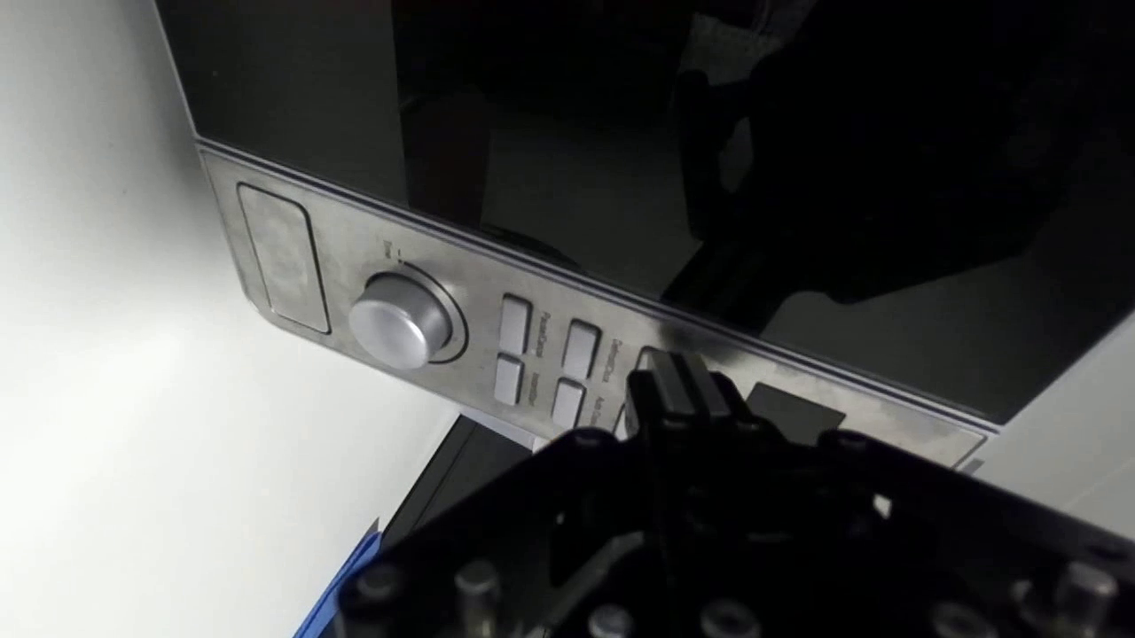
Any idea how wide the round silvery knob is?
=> Close to 1.1 inches.
